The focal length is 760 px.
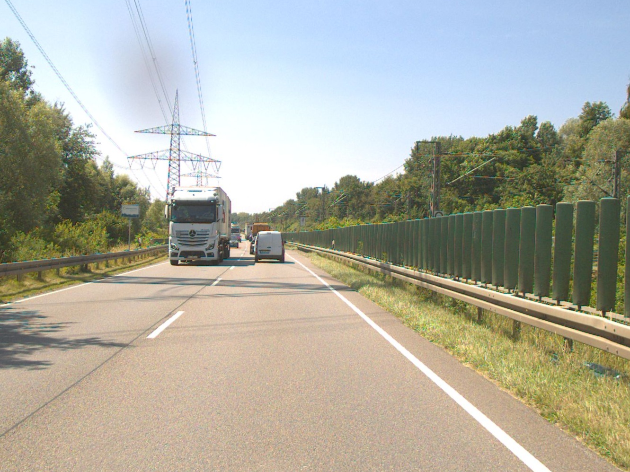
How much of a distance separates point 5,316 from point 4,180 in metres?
32.1

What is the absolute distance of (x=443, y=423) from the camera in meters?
6.48

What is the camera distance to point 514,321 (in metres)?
11.4

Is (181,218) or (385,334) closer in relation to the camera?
(385,334)

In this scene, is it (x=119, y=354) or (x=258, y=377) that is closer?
(x=258, y=377)

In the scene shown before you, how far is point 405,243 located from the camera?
71.6ft

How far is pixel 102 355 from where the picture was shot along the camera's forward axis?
9.74 meters

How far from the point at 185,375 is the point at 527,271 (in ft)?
17.7

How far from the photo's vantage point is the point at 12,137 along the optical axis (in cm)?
4310

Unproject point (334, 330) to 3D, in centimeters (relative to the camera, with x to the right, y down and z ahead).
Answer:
(32, 148, 1255)

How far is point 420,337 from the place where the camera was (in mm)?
11835

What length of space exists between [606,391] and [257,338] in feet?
18.2

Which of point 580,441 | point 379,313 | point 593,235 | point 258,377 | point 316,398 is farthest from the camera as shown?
point 379,313

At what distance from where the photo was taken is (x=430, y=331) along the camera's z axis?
12208mm

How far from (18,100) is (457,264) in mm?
35670

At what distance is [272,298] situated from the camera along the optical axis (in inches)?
746

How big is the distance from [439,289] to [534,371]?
22.9 feet

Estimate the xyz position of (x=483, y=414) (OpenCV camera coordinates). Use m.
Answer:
(1.47, 1.50, 6.76)

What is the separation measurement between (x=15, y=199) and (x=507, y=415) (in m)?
39.1

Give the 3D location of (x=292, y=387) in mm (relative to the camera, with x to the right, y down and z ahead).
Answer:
(-230, 1478, 7811)

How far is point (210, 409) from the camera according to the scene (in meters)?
6.77

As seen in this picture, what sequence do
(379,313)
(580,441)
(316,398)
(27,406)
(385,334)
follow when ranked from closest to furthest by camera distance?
(580,441) < (27,406) < (316,398) < (385,334) < (379,313)

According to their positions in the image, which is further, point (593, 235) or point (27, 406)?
point (593, 235)
